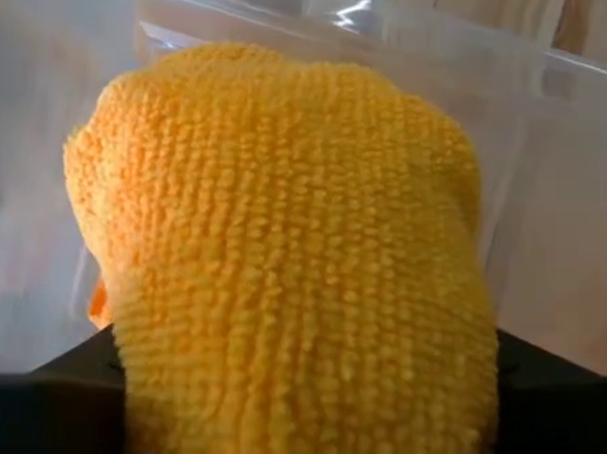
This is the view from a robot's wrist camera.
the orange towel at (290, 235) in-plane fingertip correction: left: 0.5 centimeters, up: 3.3 centimeters
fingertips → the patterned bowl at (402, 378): patterned bowl not found
